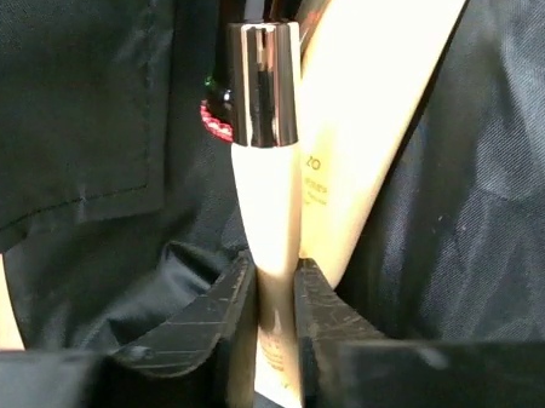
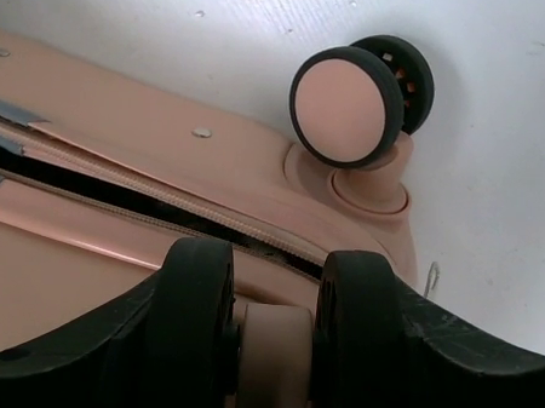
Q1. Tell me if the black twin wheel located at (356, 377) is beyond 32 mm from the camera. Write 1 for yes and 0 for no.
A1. 1

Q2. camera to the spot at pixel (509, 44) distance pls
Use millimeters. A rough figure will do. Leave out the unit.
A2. 216

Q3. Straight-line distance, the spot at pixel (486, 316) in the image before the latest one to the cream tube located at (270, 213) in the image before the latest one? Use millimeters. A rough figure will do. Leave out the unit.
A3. 68

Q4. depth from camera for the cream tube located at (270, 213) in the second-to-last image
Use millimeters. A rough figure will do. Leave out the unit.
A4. 121

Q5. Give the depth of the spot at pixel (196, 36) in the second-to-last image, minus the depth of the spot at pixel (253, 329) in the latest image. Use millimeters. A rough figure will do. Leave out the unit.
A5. 44

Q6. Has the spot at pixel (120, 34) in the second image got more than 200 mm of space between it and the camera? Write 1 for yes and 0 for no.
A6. 1

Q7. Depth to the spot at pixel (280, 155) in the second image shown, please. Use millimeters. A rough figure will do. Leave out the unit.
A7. 245

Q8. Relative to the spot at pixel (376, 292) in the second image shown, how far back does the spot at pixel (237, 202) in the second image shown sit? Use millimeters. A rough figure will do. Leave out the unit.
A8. 91

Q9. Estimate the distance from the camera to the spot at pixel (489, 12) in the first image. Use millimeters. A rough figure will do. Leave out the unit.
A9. 114

